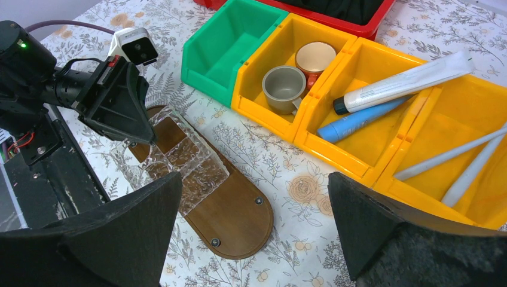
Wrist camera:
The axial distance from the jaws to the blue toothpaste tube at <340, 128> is 173 millimeters.
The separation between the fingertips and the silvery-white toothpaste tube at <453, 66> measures 299 millimeters.
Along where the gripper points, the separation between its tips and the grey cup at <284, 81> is 263 millimeters.
